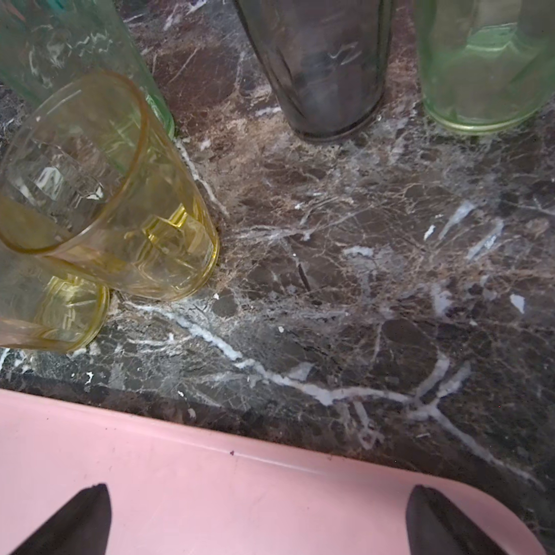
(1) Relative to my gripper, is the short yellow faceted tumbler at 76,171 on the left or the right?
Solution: left
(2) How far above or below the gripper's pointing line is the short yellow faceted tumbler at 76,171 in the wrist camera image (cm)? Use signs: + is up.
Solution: 7.0
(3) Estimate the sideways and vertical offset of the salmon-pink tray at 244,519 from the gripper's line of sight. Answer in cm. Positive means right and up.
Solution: -0.4, -7.0
